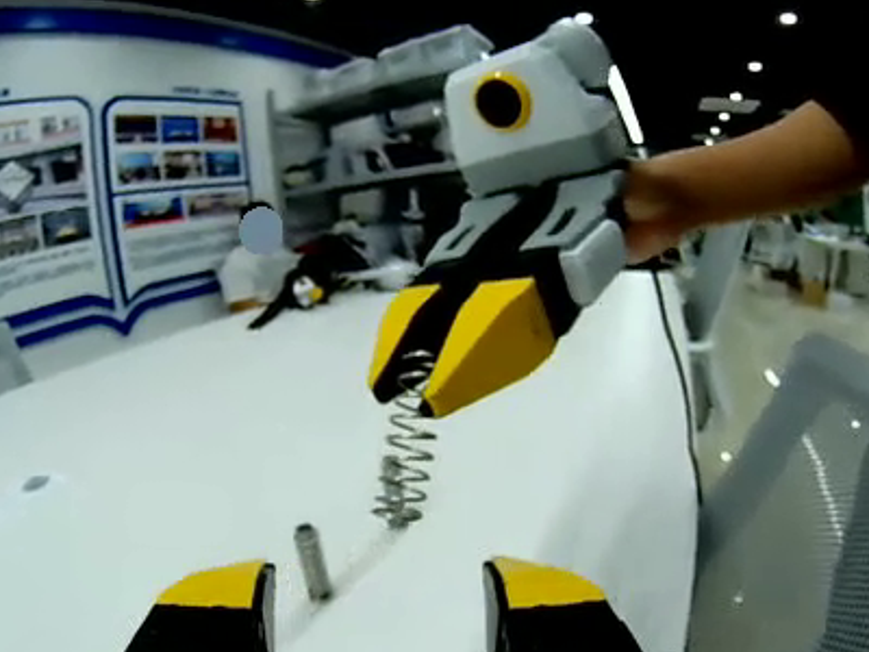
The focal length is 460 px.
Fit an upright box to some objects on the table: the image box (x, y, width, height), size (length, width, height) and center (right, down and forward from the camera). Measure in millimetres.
- small metal cylinder: [295, 524, 37, 78], [16, 5, 56], [-69, 147, 243] mm

